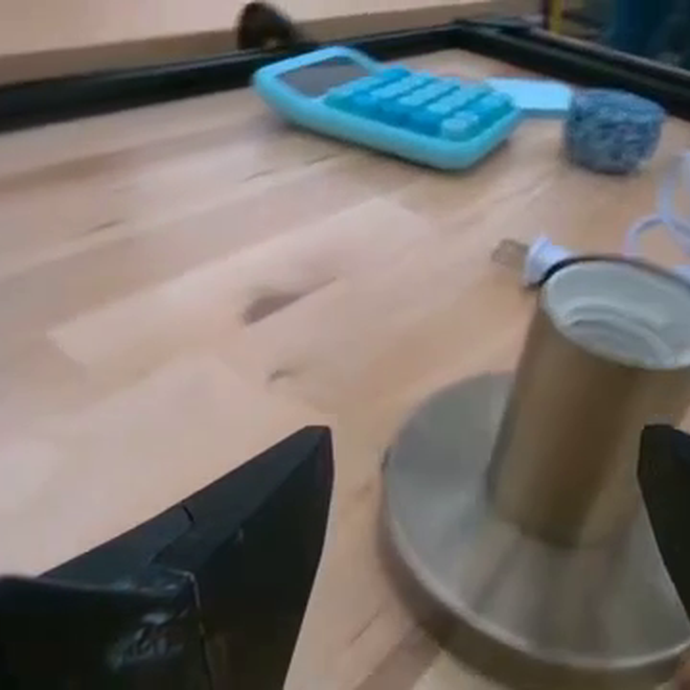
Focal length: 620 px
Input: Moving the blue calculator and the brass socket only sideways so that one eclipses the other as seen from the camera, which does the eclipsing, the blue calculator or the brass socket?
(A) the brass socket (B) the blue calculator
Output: A
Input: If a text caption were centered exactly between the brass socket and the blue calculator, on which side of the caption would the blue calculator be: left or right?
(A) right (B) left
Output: B
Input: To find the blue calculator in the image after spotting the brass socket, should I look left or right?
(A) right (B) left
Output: B
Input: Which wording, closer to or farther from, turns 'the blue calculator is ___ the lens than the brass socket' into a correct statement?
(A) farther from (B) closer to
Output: A
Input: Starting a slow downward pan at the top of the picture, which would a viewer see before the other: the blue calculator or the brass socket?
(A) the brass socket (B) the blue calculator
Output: B
